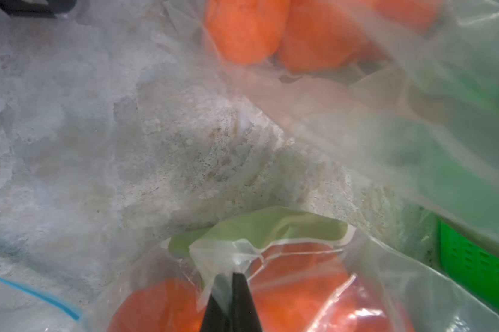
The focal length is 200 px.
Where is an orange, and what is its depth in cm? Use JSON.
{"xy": [246, 9], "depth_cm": 11.8}
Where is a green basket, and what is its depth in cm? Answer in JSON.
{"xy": [466, 267], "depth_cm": 20.1}
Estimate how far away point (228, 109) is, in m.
0.174
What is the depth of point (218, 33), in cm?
12.6
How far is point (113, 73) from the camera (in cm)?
15.5
